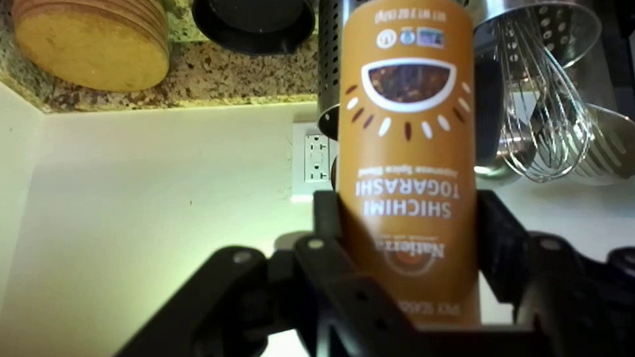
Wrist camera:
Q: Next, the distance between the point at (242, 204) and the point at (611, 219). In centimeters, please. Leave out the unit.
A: 46.2
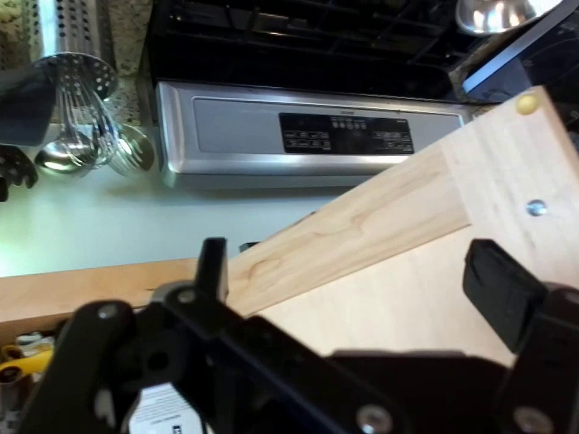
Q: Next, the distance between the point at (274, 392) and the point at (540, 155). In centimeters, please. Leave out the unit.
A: 21.4
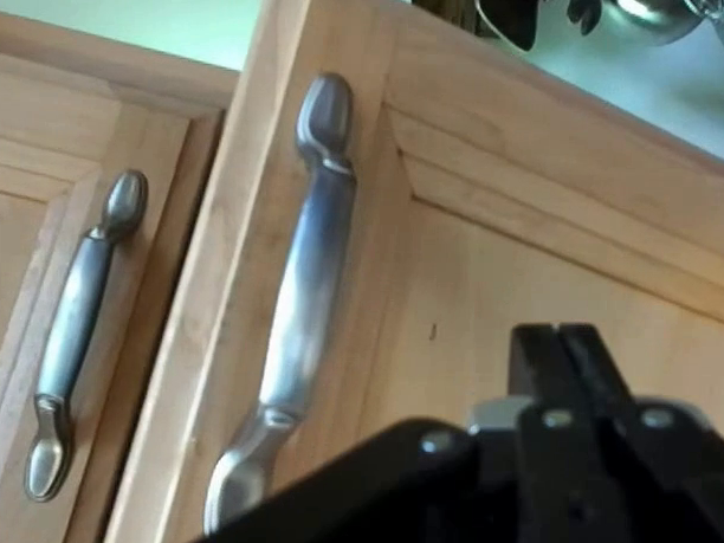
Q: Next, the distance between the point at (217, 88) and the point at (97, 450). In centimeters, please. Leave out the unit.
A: 16.3
